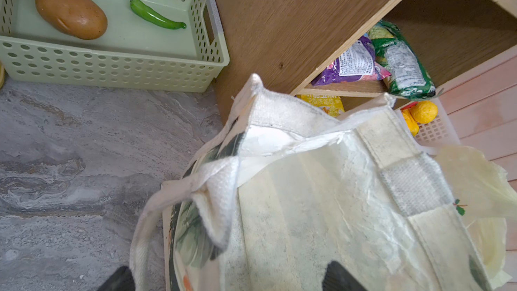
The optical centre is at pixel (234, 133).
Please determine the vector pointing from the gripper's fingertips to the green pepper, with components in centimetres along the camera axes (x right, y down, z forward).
-15.2, -26.7, 31.4
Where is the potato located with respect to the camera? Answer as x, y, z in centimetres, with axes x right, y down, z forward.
-21.6, -16.7, 32.0
